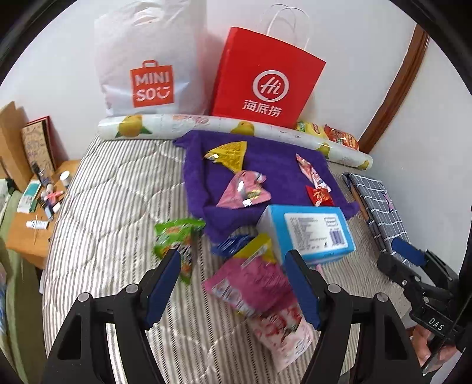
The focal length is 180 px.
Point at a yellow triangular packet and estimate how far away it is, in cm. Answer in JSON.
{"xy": [228, 154], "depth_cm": 32.5}
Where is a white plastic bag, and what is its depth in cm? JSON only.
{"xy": [150, 59], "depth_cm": 22.7}
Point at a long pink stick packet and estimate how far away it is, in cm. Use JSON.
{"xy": [310, 171], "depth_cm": 41.4}
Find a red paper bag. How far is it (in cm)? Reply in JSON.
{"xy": [265, 77], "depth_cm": 32.2}
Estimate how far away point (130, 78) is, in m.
0.251
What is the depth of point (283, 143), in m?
0.422
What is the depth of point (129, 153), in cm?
32.3
